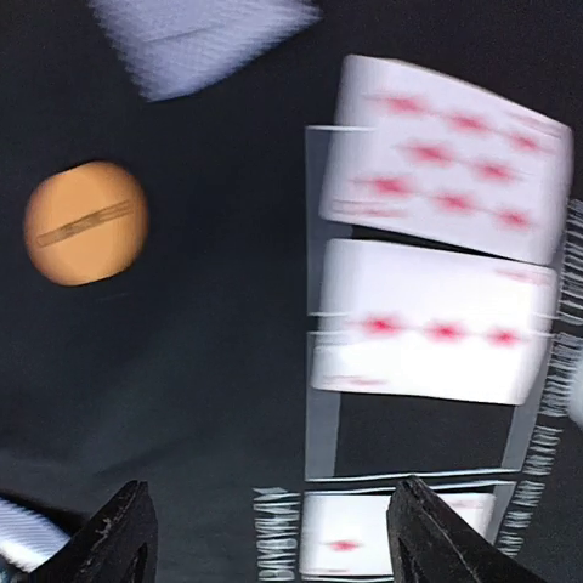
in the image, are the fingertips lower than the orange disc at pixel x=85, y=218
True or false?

true

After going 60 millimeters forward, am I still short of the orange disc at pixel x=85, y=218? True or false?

true

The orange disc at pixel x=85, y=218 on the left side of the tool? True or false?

true

